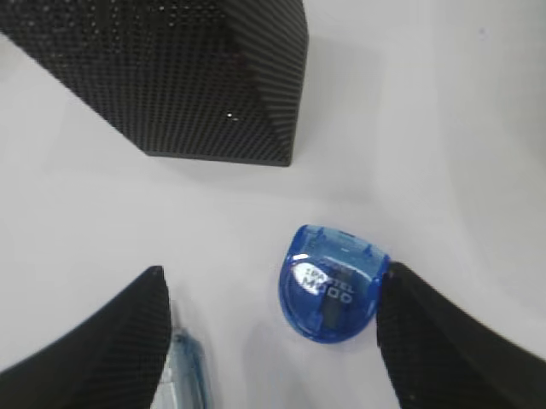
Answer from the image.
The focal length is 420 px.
Question: Is the translucent blue half-round pencil sharpener at (331, 284) less than 30 cm from the camera? (yes/no)
Answer: Yes

Question: Need to know the nearer one: the spot at pixel (318, 95) or the spot at pixel (299, 260).
Answer: spot at pixel (299, 260)

Question: From the camera, how far is the spot at pixel (493, 394), in centimeters? Round it.
Answer: 6

Question: Which one is closer to the lens, the spot at pixel (230, 360) or the spot at pixel (101, 231), in this image?
Answer: spot at pixel (230, 360)

Question: Estimate the camera's range to the spot at pixel (95, 305). [centimeters] Round it.
Answer: 18

Question: Depth of the spot at pixel (41, 343) from the viewer, in centimeters? Round it.
Answer: 18

Question: Tell me the distance between the spot at pixel (41, 343) and the translucent blue half-round pencil sharpener at (331, 284). [centimeters] Round it.
Answer: 13

Question: Judging from the image, how far is the spot at pixel (95, 305) from the spot at pixel (230, 360), in centimeters? Round it.
Answer: 6

